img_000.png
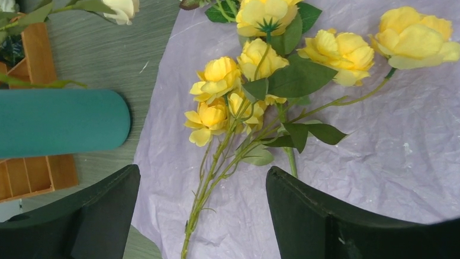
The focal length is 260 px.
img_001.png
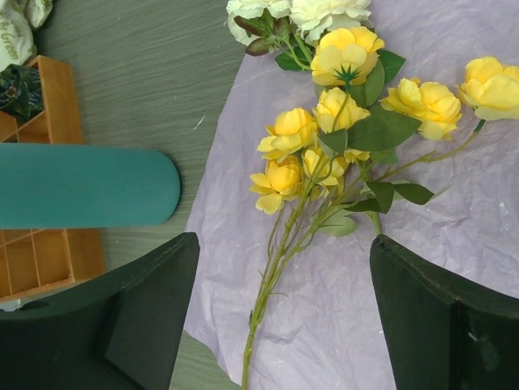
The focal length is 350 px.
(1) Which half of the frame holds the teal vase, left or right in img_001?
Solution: left
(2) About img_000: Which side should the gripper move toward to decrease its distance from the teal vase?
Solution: left
